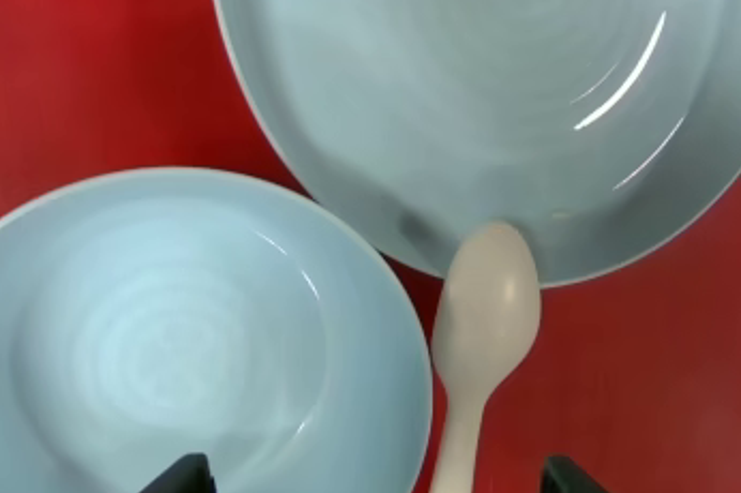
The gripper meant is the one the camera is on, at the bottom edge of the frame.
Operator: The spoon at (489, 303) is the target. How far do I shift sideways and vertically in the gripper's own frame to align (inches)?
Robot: The alignment correction needed for the spoon at (489, 303) in the tool frame is 1.2in to the right and 1.1in down.
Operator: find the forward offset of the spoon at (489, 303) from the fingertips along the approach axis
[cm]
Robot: Looks like 9.5cm.
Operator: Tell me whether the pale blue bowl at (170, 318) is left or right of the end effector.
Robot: Left.
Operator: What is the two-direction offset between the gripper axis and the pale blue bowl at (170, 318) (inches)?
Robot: The gripper should go 2.3in to the left and 1.3in down.
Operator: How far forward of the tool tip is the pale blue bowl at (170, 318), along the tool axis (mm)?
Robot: Approx. 96mm.
